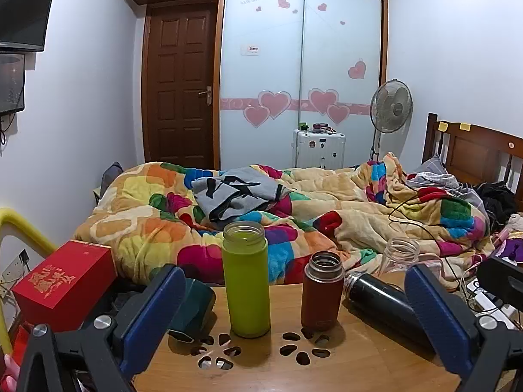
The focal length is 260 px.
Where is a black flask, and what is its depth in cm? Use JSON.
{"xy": [386, 311], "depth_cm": 38.2}
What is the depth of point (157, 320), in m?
0.083
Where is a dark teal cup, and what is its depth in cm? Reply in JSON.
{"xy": [195, 311], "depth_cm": 34.7}
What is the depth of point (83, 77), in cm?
135.0
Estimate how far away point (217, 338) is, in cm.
36.2
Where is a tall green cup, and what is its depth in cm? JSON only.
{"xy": [246, 279], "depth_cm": 33.1}
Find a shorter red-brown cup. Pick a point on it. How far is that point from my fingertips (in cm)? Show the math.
Where the fingertips would meet: at (295, 260), depth ≈ 13.1 cm
Shorter red-brown cup: at (322, 290), depth ≈ 36.1 cm
Forward = object depth − fingertip depth = 36.1 − 13.1 = 23.0 cm
Right of the fingertips ≈ 3.9 cm
Down from the fingertips ≈ 10.8 cm
Straight-line distance = √(forward² + right² + down²) = √(23.0² + 3.9² + 10.8²) = 25.7 cm
